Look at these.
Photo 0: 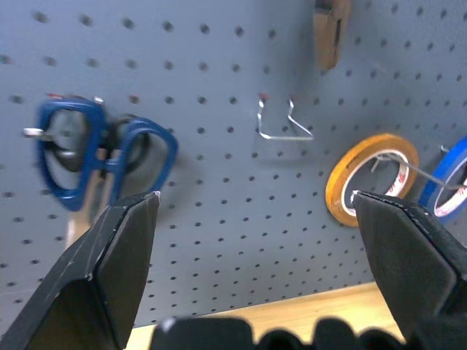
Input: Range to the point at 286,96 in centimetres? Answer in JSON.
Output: {"result_cm": 23.0}
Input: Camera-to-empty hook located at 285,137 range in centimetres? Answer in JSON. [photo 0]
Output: {"result_cm": 25.0}
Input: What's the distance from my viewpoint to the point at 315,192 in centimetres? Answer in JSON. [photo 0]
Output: {"result_cm": 29.6}
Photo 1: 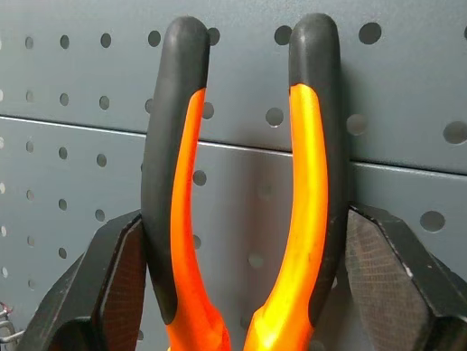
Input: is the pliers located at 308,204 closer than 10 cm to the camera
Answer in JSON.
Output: {"result": true}
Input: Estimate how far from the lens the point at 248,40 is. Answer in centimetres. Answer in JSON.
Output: {"result_cm": 12.2}
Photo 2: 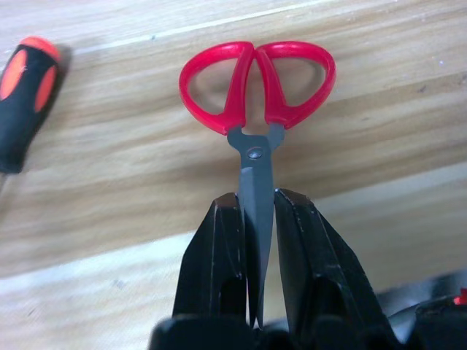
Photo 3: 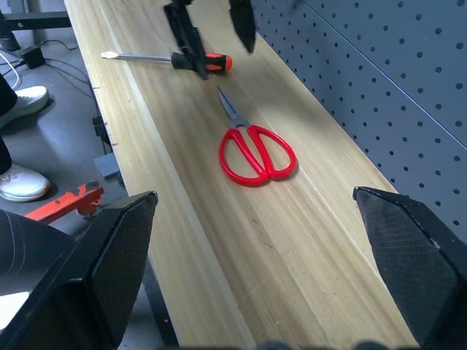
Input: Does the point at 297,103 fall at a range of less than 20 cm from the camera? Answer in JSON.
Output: {"result": false}
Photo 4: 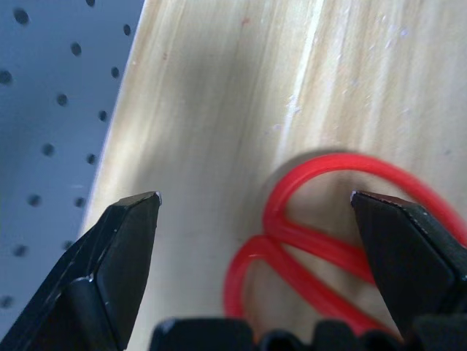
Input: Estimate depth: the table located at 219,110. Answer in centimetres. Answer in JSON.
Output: {"result_cm": 13.8}
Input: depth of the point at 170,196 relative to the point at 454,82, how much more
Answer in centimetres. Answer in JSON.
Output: {"result_cm": 4.1}
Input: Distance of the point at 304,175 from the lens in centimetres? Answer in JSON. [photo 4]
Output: {"result_cm": 11.5}
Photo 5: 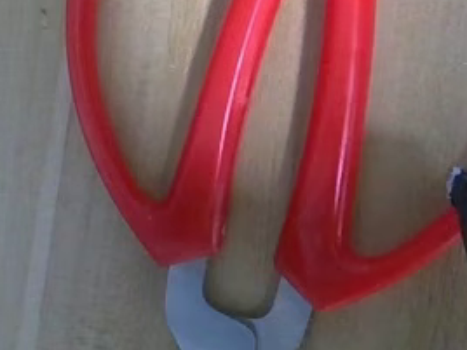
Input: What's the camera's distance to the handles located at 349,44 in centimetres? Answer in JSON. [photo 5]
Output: {"result_cm": 11.8}
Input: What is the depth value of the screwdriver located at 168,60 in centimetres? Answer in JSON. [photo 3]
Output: {"result_cm": 41.6}
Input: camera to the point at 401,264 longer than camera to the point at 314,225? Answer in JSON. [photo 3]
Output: {"result": false}
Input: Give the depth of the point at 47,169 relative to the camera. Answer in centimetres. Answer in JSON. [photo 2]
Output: {"result_cm": 17.7}
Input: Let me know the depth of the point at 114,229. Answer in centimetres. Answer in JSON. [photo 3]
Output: {"result_cm": 7.2}
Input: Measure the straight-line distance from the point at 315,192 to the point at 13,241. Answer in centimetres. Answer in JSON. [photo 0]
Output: {"result_cm": 28.0}
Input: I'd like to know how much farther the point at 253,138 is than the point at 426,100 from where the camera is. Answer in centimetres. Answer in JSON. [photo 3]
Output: {"result_cm": 6.6}
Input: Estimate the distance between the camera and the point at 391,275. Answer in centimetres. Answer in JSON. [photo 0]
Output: {"result_cm": 8.4}
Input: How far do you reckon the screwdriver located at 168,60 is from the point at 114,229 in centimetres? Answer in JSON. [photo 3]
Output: {"result_cm": 39.4}
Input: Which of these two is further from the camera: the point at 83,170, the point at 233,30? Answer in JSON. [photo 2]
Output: {"result": "point at 233,30"}
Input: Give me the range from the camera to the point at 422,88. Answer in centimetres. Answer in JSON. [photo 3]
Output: {"result_cm": 28.1}
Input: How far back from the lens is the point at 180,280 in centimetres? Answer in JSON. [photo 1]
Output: {"result_cm": 8.5}
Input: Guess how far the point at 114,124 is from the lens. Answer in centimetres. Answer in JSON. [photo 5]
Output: {"result_cm": 13.4}
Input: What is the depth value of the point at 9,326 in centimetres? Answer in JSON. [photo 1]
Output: {"result_cm": 19.2}
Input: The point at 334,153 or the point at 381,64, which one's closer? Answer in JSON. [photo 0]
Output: {"result": "point at 381,64"}
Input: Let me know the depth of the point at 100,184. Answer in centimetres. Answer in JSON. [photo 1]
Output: {"result_cm": 15.4}
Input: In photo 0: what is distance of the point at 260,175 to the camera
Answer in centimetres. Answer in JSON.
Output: {"result_cm": 26.7}
